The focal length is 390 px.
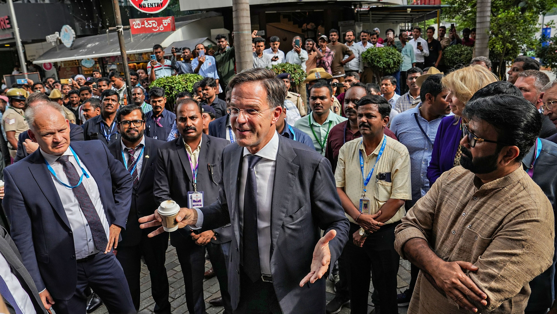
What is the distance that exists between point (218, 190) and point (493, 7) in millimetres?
11731

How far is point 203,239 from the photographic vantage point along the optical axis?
3926mm

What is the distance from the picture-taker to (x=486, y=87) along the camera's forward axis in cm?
272

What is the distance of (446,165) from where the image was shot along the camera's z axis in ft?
11.4

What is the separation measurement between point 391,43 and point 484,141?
496 inches

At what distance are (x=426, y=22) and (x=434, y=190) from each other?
144ft

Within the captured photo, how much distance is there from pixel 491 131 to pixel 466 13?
43.4 ft

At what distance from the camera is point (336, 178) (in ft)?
13.3

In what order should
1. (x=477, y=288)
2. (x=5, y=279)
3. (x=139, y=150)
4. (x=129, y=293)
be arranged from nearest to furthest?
(x=477, y=288)
(x=5, y=279)
(x=129, y=293)
(x=139, y=150)

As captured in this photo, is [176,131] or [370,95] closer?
[370,95]

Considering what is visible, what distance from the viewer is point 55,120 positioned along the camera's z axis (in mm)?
3436

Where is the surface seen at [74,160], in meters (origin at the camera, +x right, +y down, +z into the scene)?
(-1.91, 0.03, 3.65)

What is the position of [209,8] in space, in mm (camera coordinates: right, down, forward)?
(-2747, -5899, 15586)

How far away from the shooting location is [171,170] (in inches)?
165

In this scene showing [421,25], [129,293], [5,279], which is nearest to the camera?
[5,279]

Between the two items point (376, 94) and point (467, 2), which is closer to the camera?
point (376, 94)

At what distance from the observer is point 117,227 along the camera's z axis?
3.83m

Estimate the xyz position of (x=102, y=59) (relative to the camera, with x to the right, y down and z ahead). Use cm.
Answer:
(-915, -506, 2028)

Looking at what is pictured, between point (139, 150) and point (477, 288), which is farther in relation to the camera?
point (139, 150)

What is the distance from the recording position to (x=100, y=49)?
18.8 m

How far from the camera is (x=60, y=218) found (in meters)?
3.41

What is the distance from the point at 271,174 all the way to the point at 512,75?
18.2 feet

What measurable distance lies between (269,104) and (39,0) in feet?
81.4
